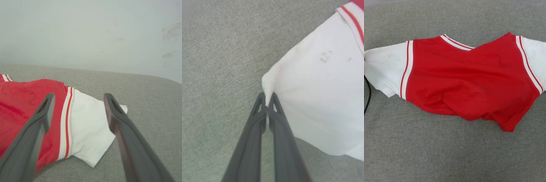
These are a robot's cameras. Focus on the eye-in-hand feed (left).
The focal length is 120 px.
Operator: Am I right that the spot at pixel (65,78) is closer to the camera than the spot at pixel (6,32), or not? Yes or no?
Robot: yes
Operator: Could you estimate how far the pale wall at (68,30) is from the camera, in cm?
Robot: The pale wall at (68,30) sits about 48.1 cm away.
Operator: Does the spot at pixel (132,33) lie farther from the camera than the spot at pixel (128,152)? Yes or no?
Robot: yes
Operator: What distance separates the spot at pixel (166,157) from the camera, in cm?
Robot: It's 20.3 cm away.
